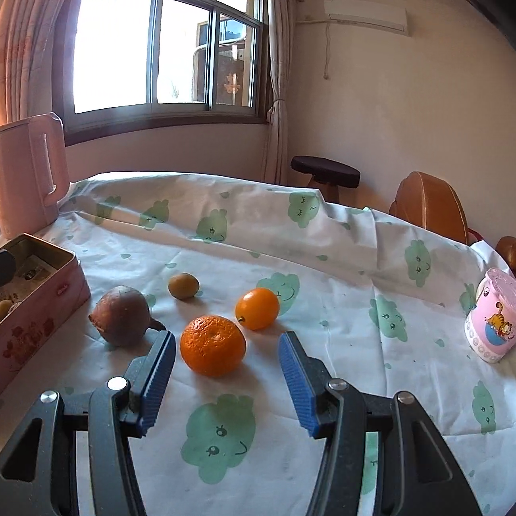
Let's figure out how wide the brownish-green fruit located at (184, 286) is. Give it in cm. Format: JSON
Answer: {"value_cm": 3.1}
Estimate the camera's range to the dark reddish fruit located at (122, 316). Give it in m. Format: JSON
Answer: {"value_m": 0.164}
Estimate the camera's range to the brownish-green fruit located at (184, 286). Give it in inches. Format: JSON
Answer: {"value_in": 8.9}
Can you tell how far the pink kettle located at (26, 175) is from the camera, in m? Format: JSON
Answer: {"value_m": 0.290}
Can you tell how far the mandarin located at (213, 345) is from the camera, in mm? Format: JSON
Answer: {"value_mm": 155}
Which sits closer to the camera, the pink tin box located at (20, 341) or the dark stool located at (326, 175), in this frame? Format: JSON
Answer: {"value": "pink tin box"}
